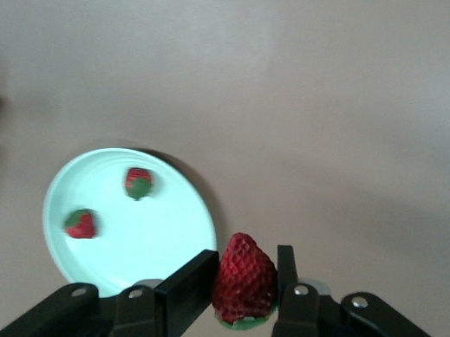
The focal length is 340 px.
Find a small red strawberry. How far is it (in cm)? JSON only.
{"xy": [138, 184], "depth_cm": 34.3}
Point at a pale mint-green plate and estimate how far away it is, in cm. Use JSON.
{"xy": [147, 236], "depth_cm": 38.5}
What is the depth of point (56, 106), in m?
0.372
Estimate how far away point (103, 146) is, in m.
0.374
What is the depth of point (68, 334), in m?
0.094
